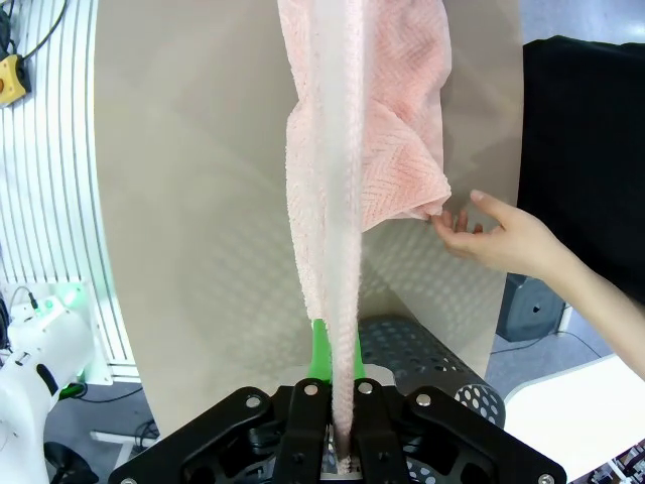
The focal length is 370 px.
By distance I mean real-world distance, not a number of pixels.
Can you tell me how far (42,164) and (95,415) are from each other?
5.926 feet

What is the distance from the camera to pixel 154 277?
465 mm

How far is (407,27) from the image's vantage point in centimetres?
36.5

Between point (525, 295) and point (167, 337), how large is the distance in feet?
3.732

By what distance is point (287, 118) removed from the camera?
42.4cm

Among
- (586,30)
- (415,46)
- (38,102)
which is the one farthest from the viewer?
(586,30)

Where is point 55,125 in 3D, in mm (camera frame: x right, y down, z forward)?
(-478, -218, 497)

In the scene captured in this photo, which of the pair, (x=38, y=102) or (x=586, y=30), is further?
(x=586, y=30)

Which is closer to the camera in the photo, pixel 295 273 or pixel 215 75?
pixel 215 75

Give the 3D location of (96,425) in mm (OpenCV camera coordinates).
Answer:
(-1357, 1055, 1685)

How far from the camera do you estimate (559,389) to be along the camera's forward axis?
0.664 m

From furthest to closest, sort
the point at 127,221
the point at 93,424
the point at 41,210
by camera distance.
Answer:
the point at 93,424, the point at 41,210, the point at 127,221

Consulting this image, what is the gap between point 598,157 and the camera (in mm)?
343

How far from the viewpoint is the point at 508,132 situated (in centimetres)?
46.4

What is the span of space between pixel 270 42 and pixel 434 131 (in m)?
0.234

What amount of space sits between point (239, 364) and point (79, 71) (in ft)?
1.865

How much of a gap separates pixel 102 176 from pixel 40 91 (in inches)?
11.75

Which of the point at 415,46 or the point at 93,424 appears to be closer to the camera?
the point at 415,46

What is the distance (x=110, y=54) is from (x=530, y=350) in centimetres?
211.9

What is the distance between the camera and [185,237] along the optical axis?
17.87 inches

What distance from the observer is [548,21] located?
1222 mm

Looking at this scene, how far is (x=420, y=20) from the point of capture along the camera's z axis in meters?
0.363

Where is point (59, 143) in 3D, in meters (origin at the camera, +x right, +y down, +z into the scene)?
(-0.470, -0.185, 0.509)
